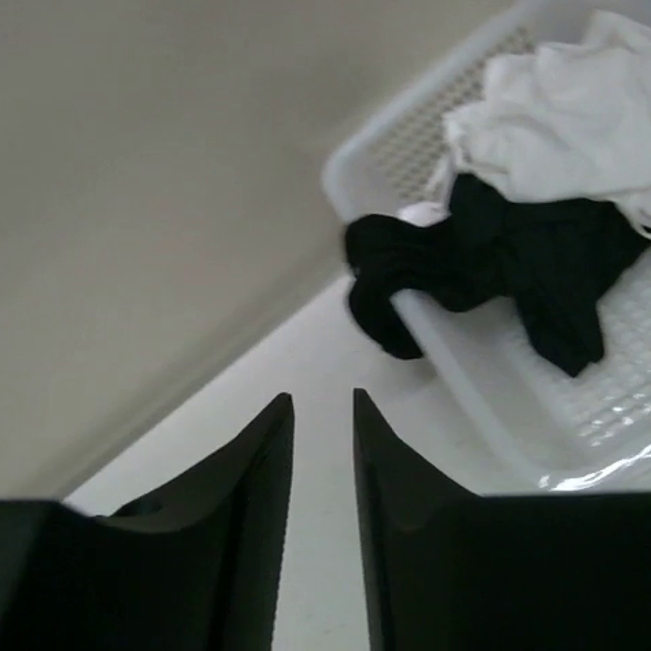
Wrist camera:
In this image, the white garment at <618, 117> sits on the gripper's right.
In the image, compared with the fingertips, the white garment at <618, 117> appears higher.
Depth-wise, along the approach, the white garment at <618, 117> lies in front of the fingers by 27.5 centimetres.
